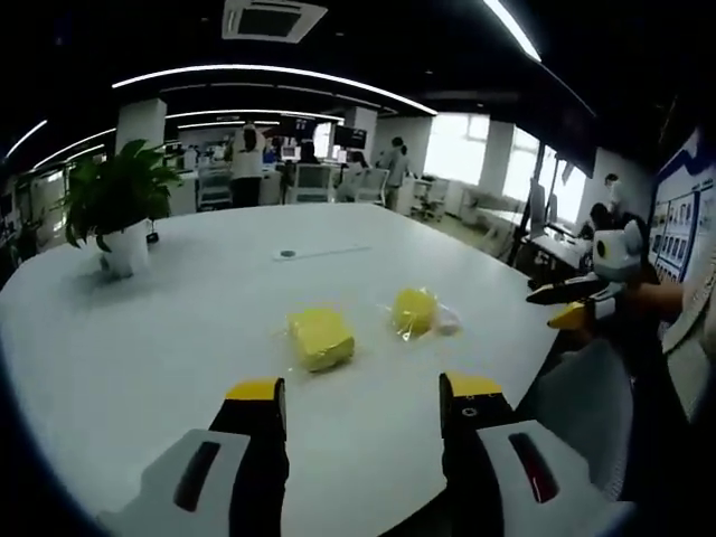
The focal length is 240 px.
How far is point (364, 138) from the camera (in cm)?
349.6
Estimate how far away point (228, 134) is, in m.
4.88
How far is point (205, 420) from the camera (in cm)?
18.8
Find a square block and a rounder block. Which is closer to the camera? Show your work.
Square block: at (321, 337), depth ≈ 30.6 cm
Rounder block: at (414, 310), depth ≈ 39.6 cm
Compare the depths: 30.6 < 39.6
Closer to the camera: square block
